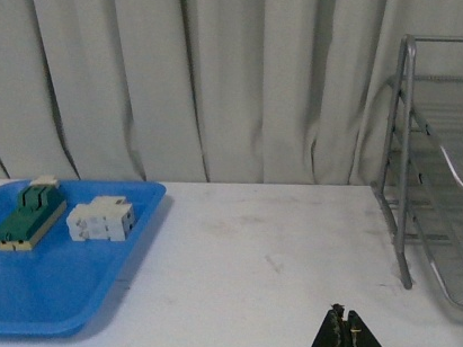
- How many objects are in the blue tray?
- Two objects
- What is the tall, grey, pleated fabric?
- It is a curtain.
- From end to end, how long is the green block at (30, 215)? Round it.
- 12 centimetres
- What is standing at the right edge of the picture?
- It is a grey metal rack.
- Please report the distance between the lens and the green block at (30, 215). Round it.
- 59 centimetres
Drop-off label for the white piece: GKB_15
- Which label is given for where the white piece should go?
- GKB_15
